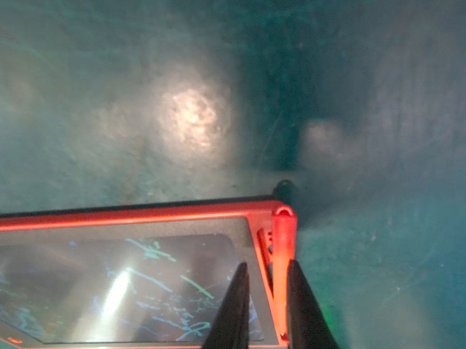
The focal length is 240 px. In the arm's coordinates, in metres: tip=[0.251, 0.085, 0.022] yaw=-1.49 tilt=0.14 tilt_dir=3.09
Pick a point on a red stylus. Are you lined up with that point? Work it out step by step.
Red stylus: at (283, 234)
Going straight down, the gripper lands at: (265, 255)
Offset right in the image ≈ 0.007 m
Offset up in the image ≈ 0.017 m
Image right, in the arm's axes = (cos(yaw), sin(yaw)) = (cos(-1.49), sin(-1.49)) = (0.081, -0.997)
Image up, in the arm's axes = (-sin(yaw), cos(yaw)) = (0.997, 0.081)
Move = offset right × image right + offset up × image up = 0.007 × (0.081, -0.997) + 0.017 × (0.997, 0.081) = (0.018, -0.006) m
Target = tip + move = (0.251, 0.085) + (0.018, -0.006) = (0.269, 0.079) m
Length of the move = √(0.018² + (-0.006)²) = 0.019 m
Lined up (within 0.02 m)? 0.019 < 0.02, so yes
